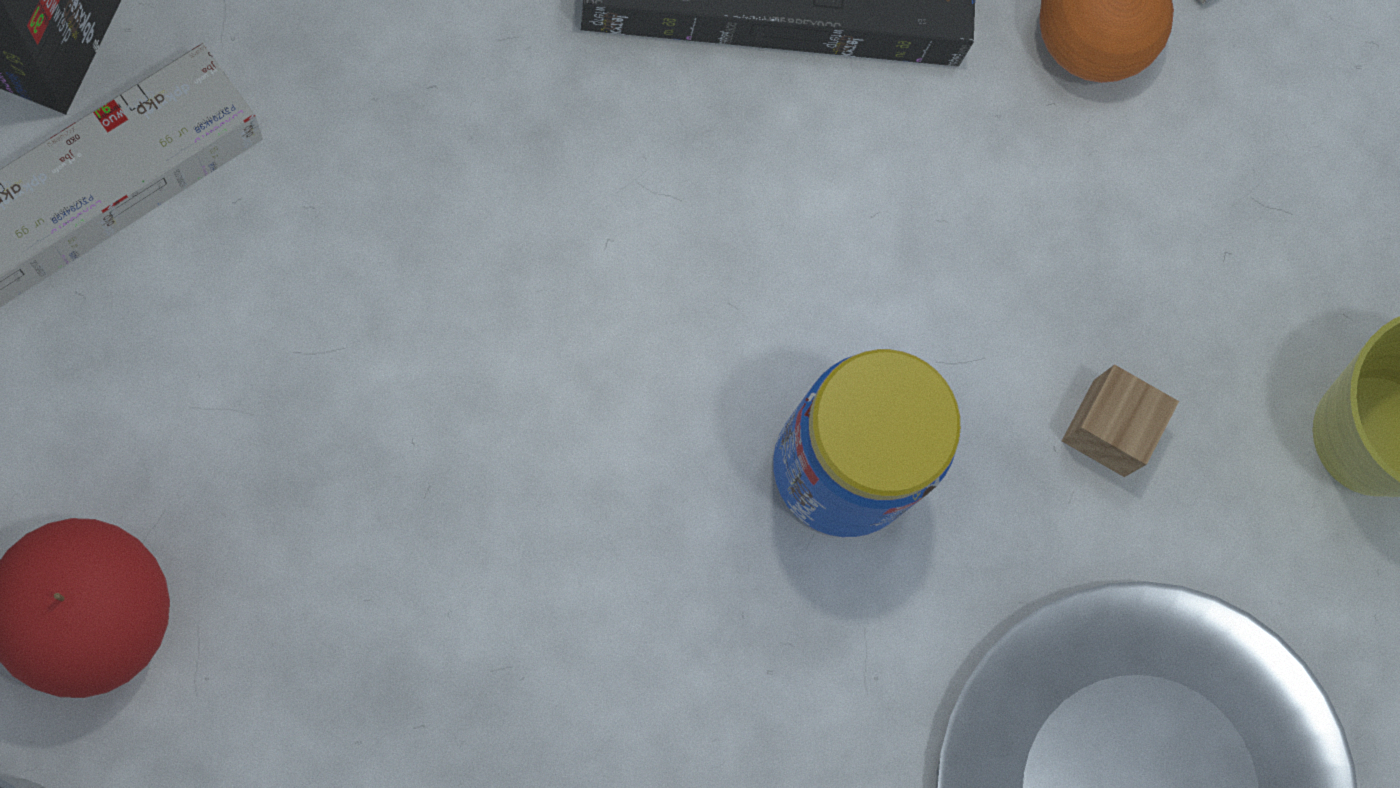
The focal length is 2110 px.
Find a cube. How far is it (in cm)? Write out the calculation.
Pixel: (1120, 421)
Opposite edges: (1097, 461), (1143, 381)
Size in the image = √((1143 - 1097)² + (461 - 381)²) = 92 px
Physical size ≈ 4.6 cm
Distance = focal length · physical size / size in the image = 2110 · 4.6 / 92 = 105.5 cm
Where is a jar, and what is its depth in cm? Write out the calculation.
Pixel: (867, 443)
Opposite edges: (805, 396), (929, 492)
Size in the image = √((929 - 805)² + (492 - 396)²) = 157 px
Physical size ≈ 6.9 cm
Distance = focal length · physical size / size in the image = 2110 · 6.9 / 157 = 92.7 cm
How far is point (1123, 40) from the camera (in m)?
1.03
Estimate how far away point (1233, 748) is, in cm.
101.0
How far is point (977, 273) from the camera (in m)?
1.05
